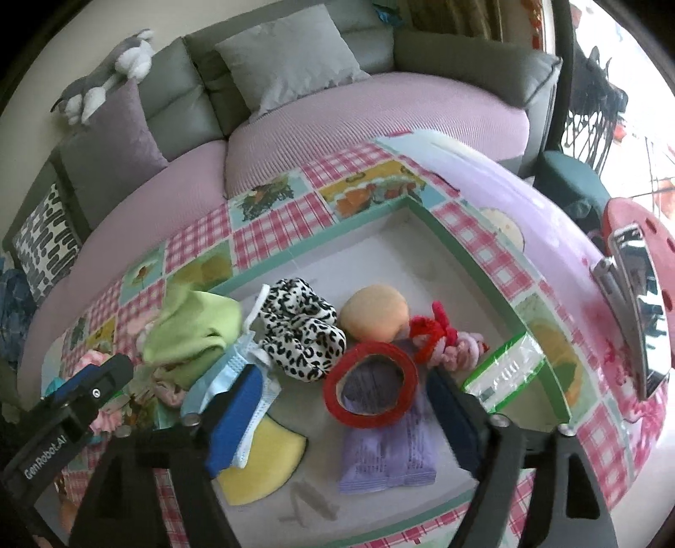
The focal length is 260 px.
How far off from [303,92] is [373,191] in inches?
23.26

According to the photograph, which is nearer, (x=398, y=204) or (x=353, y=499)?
(x=353, y=499)

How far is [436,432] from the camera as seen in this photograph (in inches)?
5.90

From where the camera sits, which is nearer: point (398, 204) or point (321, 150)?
point (398, 204)

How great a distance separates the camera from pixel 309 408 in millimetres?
179

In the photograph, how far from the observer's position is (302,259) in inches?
9.44

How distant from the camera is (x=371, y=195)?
0.285m

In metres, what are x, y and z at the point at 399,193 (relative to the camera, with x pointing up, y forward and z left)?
(0.119, 0.274, -0.065)

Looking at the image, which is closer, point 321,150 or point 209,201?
point 321,150

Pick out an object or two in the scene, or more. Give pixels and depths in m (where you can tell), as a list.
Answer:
- purple packet (386,459): 0.136 m
- leopard-print scrunchie (301,333): 0.167 m
- red tape ring (371,384)
- tray (468,253): 0.179 m

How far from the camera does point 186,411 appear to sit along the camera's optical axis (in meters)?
0.144

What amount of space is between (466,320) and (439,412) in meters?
0.109

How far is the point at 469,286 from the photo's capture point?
19.0 cm

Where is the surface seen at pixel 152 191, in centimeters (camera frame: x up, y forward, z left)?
(29.9, 53.9, 53.4)

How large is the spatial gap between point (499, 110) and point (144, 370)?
874 mm

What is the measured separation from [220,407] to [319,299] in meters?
0.130

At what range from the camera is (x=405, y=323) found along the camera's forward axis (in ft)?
0.581

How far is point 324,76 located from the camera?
1.853ft
